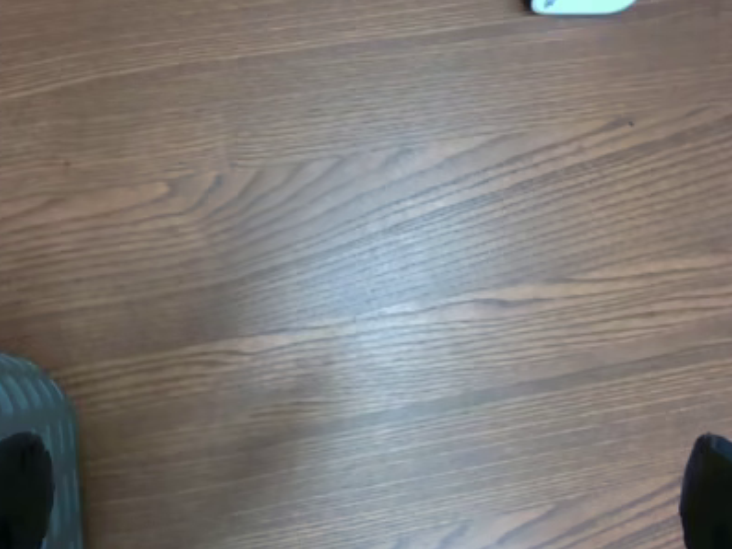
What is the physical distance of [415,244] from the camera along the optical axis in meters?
0.462

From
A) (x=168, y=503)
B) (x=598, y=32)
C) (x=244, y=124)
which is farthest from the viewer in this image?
(x=598, y=32)

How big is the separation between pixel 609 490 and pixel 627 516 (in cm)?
2.4

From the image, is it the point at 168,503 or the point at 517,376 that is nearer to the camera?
the point at 168,503

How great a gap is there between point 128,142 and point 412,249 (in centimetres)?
22.9

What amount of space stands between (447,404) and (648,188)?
241 millimetres

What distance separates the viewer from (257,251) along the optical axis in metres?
0.447

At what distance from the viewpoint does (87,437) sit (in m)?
0.420

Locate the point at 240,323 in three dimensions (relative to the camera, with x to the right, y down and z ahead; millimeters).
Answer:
(-92, 36, 440)

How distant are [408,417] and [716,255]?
0.286 meters

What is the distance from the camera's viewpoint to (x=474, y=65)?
0.483m

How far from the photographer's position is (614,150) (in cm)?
48.9

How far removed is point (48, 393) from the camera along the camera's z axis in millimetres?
359

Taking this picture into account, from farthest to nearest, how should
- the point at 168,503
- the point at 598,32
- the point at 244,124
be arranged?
the point at 598,32
the point at 244,124
the point at 168,503

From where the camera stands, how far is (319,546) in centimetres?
43.1

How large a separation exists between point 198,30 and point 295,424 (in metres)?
0.311

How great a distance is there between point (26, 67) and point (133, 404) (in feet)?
0.872

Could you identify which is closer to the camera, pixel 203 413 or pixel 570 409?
pixel 203 413

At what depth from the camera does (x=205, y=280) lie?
44.1 centimetres

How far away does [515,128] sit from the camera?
1.579 ft

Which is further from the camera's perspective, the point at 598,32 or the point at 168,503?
the point at 598,32

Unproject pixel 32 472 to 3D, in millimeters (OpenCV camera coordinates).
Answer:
(-50, 30, 90)

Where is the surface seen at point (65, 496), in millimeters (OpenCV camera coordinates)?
(-180, 132, 357)
